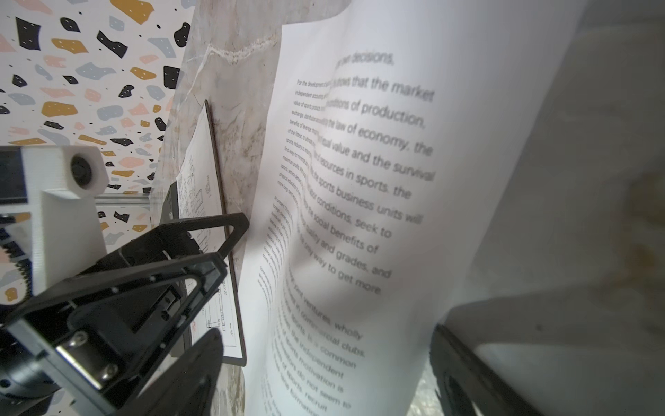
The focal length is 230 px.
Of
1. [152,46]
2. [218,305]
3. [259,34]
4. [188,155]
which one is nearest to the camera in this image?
[259,34]

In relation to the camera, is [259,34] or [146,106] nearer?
[259,34]

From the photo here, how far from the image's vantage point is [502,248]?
79 millimetres

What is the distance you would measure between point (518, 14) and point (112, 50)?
608 mm

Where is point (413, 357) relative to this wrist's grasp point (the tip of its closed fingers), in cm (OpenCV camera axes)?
(3.8, 1.1, 0.6)

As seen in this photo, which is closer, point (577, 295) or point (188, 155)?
point (577, 295)

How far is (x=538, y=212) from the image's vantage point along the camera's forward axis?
0.237 feet

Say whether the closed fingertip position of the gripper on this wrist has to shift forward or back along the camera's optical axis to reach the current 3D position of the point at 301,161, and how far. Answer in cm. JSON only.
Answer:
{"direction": "forward", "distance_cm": 6.8}

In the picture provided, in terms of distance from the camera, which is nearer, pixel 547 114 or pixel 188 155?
pixel 547 114

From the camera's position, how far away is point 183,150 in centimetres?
43.0

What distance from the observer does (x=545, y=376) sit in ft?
0.234

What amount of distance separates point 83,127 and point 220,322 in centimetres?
59.3

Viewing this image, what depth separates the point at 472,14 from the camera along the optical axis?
8.0 centimetres

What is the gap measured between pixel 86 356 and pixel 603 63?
221mm

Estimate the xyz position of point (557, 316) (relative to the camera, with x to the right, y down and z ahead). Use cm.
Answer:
(6.9, 3.1, 6.9)

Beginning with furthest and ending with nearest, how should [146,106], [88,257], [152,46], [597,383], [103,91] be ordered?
[146,106], [103,91], [152,46], [88,257], [597,383]

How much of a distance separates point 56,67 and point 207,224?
19.69 inches

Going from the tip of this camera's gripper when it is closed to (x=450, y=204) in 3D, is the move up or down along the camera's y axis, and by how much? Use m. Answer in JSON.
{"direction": "up", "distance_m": 0.051}

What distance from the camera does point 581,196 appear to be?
2.58 inches

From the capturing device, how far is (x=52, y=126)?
0.515 meters

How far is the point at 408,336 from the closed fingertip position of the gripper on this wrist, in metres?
0.036

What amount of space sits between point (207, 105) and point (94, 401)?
29.5cm

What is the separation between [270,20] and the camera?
0.632ft

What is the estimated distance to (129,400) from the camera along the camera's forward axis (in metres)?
0.116

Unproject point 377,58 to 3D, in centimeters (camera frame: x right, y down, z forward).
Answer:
(1.9, -5.2, 8.7)

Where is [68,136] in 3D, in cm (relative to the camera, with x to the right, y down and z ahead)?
(-61.5, -15.4, 54.9)

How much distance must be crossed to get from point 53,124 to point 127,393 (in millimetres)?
692
